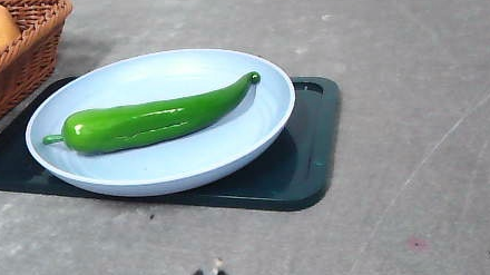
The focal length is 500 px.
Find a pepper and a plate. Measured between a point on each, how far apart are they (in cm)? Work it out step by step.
Pepper: pixel (129, 126), depth ≈ 35.8 cm
Plate: pixel (192, 159), depth ≈ 35.5 cm
Difference across the image ≈ 5.1 cm
Depth difference = 35.8 − 35.5 = 0.3 cm
Straight-line distance = √(difference across the image² + depth difference²) = √(5.1² + 0.3²) = 5.1 cm
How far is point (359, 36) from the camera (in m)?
0.495
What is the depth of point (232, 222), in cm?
31.0
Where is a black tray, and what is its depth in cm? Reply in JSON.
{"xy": [287, 177], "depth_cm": 33.0}
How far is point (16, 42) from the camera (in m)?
0.426
